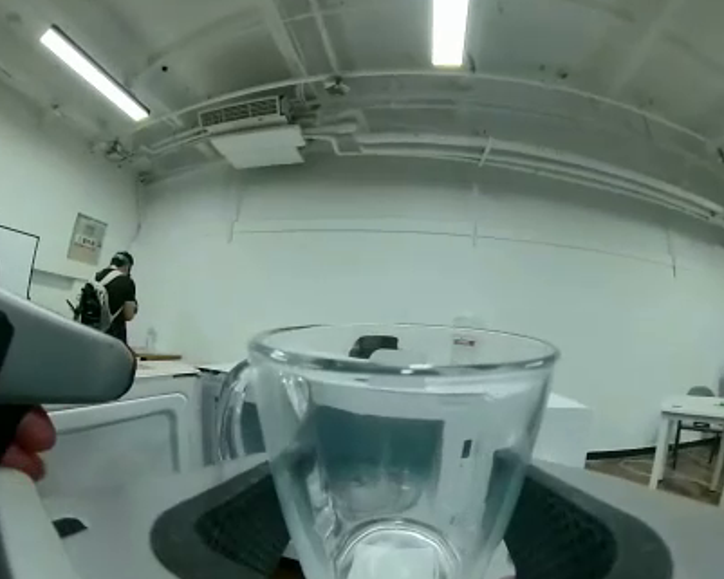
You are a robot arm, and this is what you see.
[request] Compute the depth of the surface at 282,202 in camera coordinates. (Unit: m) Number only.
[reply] 2.94
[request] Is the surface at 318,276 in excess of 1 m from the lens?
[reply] Yes
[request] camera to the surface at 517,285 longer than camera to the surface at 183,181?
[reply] No
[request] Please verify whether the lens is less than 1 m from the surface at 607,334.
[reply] No
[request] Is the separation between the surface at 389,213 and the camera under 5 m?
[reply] Yes
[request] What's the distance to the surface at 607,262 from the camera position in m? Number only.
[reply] 2.05
